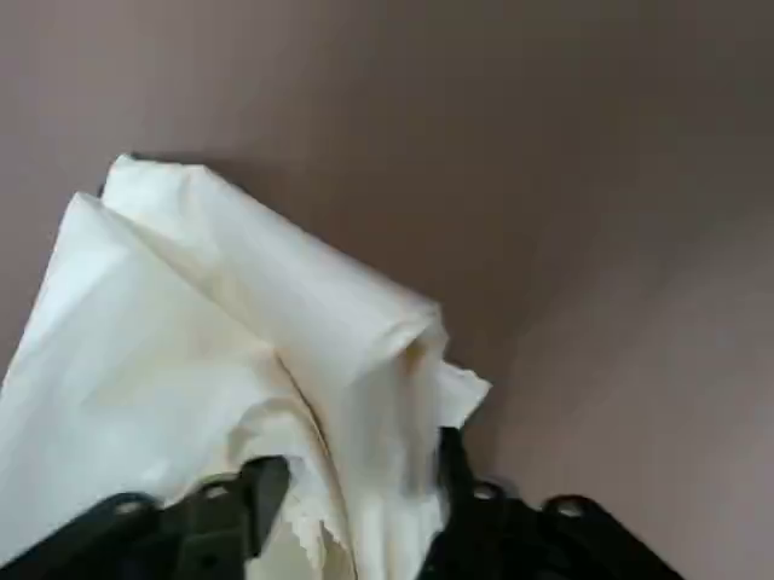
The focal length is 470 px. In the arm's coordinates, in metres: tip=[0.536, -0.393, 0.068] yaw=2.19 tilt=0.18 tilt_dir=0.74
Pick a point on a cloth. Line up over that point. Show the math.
Cloth: at (202, 338)
Where the gripper would land: (364, 448)
Gap right in the image ≈ -0.056 m
Gap up in the image ≈ 0.034 m
Image right, in the arm's axes = (cos(yaw), sin(yaw)) = (cos(2.19), sin(2.19)) = (-0.580, 0.814)
Image up, in the arm's axes = (-sin(yaw), cos(yaw)) = (-0.814, -0.580)
Move = gap right × image right + gap up × image up = -0.056 × (-0.580, 0.814) + 0.034 × (-0.814, -0.580) = (0.005, -0.065) m
Target = tip + move = (0.536, -0.393) + (0.005, -0.065) = (0.541, -0.458) m
Length of the move = √(0.005² + (-0.065)²) = 0.065 m
Already lined up (within 0.02 m)? 0.065 ≥ 0.02, so no
